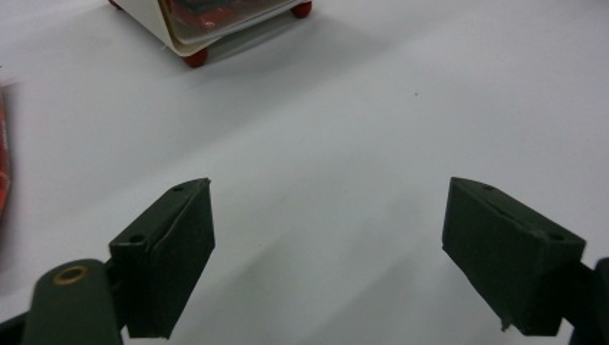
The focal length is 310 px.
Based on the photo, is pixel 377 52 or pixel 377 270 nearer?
pixel 377 270

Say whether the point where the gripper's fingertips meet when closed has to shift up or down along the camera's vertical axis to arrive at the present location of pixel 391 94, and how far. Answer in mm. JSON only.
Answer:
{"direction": "up", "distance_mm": 53}

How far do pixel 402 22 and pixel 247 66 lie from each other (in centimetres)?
12.3

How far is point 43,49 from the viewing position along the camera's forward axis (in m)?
0.222

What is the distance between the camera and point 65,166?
0.153 m

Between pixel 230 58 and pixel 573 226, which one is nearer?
pixel 573 226

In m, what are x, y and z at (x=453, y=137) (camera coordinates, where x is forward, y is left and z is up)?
(0.158, -0.075, 0.018)

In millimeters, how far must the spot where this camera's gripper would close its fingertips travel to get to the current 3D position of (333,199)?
23

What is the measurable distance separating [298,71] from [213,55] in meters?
0.062

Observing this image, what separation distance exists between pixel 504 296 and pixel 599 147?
135mm

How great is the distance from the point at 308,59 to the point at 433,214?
12.9 centimetres

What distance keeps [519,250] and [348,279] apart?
0.061 metres

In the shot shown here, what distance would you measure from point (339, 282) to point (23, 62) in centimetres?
25.5

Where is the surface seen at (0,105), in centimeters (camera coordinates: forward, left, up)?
(17.5, 17.2, 3.8)

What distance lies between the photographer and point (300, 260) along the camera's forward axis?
119 mm

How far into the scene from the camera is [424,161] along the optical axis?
149 mm

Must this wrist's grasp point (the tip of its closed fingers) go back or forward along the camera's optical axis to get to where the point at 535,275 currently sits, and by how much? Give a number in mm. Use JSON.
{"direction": "back", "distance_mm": 51}

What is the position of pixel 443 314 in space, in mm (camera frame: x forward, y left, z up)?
(106, -47, -48)

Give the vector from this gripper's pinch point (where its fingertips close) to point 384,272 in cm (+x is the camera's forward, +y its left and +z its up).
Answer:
(0.2, -2.0, -3.0)

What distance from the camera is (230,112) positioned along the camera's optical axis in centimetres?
17.4

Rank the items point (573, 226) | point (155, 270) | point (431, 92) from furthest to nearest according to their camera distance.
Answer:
1. point (431, 92)
2. point (573, 226)
3. point (155, 270)

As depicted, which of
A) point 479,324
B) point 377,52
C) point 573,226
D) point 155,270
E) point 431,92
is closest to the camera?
point 155,270

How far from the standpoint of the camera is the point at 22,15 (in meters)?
0.257

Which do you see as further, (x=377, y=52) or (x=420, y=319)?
(x=377, y=52)

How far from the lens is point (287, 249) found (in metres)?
0.122

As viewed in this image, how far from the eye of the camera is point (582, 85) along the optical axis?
0.600 ft

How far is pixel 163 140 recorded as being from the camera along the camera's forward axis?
0.162 metres
